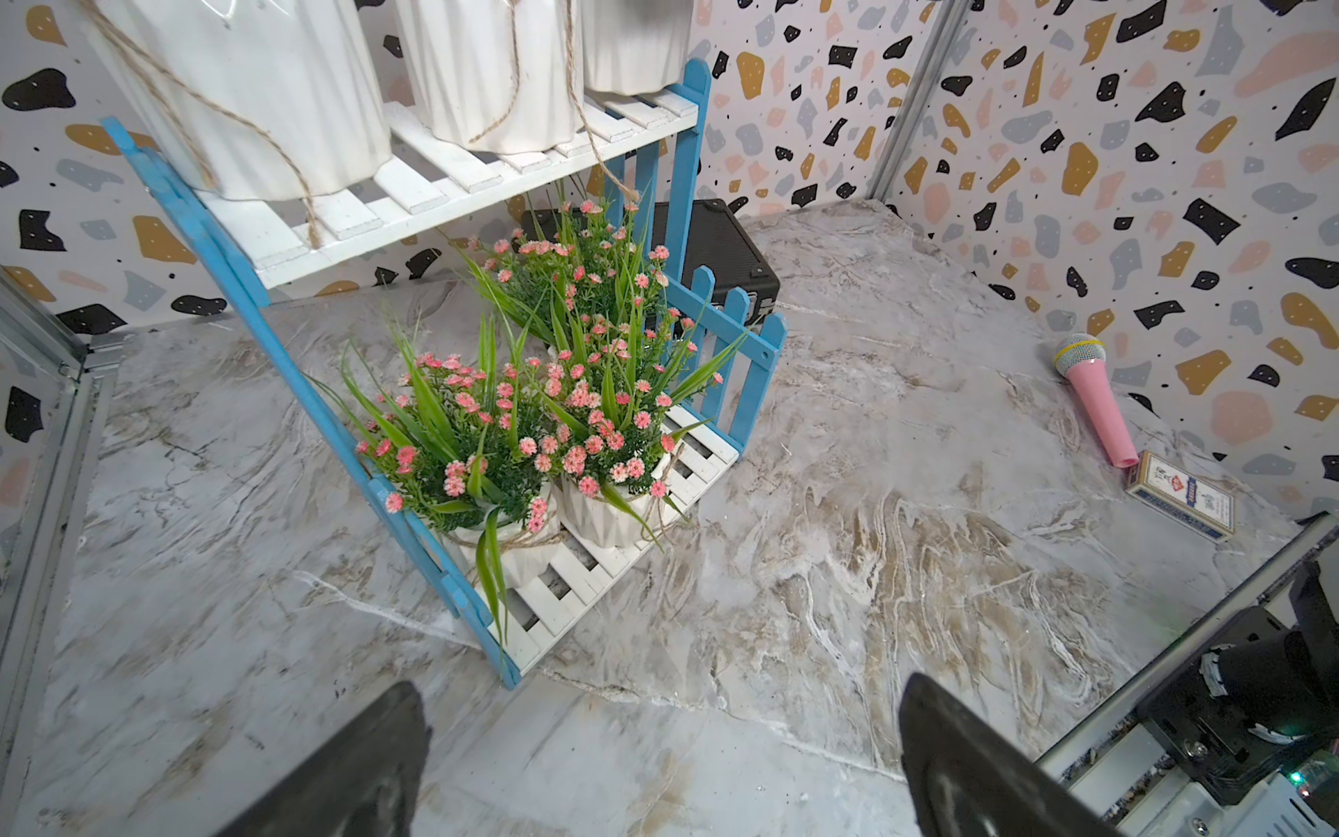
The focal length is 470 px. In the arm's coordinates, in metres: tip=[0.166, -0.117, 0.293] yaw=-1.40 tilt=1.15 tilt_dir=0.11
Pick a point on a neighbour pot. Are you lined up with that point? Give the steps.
Neighbour pot: at (276, 59)
Spot straight below the gripper: (606, 794)
Error right in the picture ≈ -0.144 m
Error up in the picture ≈ 0.188 m
Picture right, in the arm's axes = (cos(yaw), sin(yaw)) = (cos(-1.40), sin(-1.40)) = (0.170, -0.985)
Picture up, in the arm's axes = (-sin(yaw), cos(yaw)) = (0.985, 0.170)
Move = error right × picture right + error up × picture up = -0.144 × (0.170, -0.985) + 0.188 × (0.985, 0.170) = (0.161, 0.174) m
Goal = tip + move = (0.166, -0.117) + (0.161, 0.174) = (0.327, 0.057) m
Length of the move = √(0.161² + 0.174²) = 0.237 m
Lined up (within 0.02 m)? 0.237 ≥ 0.02, so no
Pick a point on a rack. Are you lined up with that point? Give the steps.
Rack: at (253, 251)
Spot straight below the gripper: (606, 794)
Error right in the picture ≈ -0.156 m
Error up in the picture ≈ 0.146 m
Picture right, in the arm's axes = (cos(yaw), sin(yaw)) = (cos(-1.40), sin(-1.40)) = (0.170, -0.985)
Picture up, in the arm's axes = (-sin(yaw), cos(yaw)) = (0.985, 0.170)
Move = error right × picture right + error up × picture up = -0.156 × (0.170, -0.985) + 0.146 × (0.985, 0.170) = (0.117, 0.178) m
Goal = tip + move = (0.166, -0.117) + (0.117, 0.178) = (0.283, 0.061) m
Length of the move = √(0.117² + 0.178²) = 0.213 m
Lined up (within 0.02 m)? 0.213 ≥ 0.02, so no
